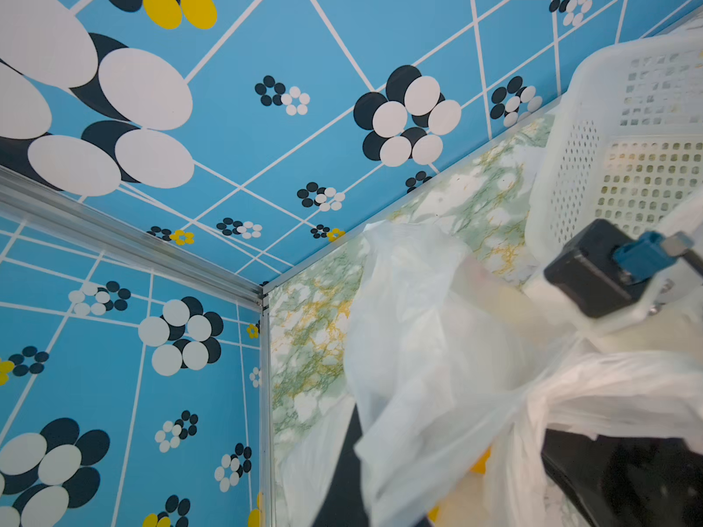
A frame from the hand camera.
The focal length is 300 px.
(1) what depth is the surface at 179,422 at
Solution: 477 millimeters.
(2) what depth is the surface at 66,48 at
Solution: 316 millimeters.
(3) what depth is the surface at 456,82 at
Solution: 414 millimeters.
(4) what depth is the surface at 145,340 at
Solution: 484 millimeters.
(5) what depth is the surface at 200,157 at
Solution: 435 millimeters.
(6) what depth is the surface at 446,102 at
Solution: 436 millimeters.
